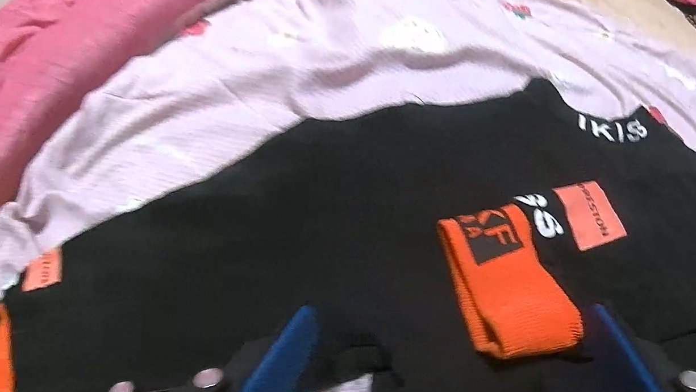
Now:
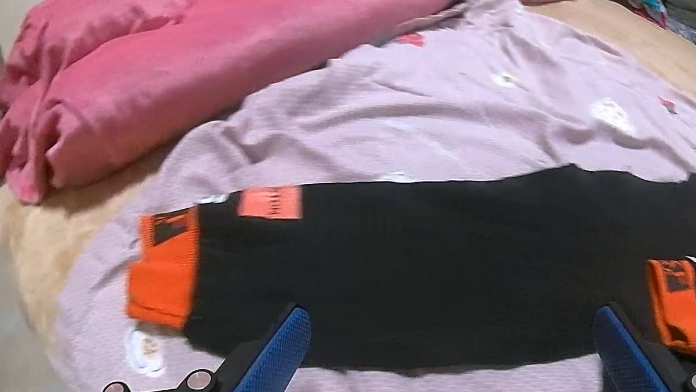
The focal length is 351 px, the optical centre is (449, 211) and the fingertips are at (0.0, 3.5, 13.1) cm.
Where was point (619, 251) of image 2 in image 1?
[402, 220]
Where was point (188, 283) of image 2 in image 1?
[8, 366]
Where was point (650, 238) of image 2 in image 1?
[460, 187]
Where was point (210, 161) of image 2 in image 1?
[10, 245]
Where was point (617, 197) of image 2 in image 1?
[397, 142]
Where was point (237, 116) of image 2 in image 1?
[21, 192]
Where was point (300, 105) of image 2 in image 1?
[66, 156]
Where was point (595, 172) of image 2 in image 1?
[355, 119]
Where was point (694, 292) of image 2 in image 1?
[532, 251]
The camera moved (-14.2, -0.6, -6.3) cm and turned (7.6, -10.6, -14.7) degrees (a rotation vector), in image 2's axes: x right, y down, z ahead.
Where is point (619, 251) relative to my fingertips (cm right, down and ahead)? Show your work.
In image 1: (402, 220)
Lens distortion: too large to triangulate
Depth ≈ 25.6 cm
Right of the camera ≈ 13.6 cm
Down from the camera ≈ 3.1 cm
From the fingertips = (right, down, depth) - fingertips = (13.6, 3.1, 25.6) - (0.0, 3.5, 13.1) = (13.6, -0.4, 12.5) cm
Between the fingers? no
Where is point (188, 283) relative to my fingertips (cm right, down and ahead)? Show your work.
In image 1: (8, 366)
Lens distortion: too large to triangulate
Depth ≈ 17.1 cm
Right of the camera ≈ -16.3 cm
Down from the camera ≈ 4.5 cm
From the fingertips = (right, down, depth) - fingertips = (-16.3, 4.5, 17.1) - (0.0, 3.5, 13.1) = (-16.3, 1.0, 4.0) cm
Between the fingers? no
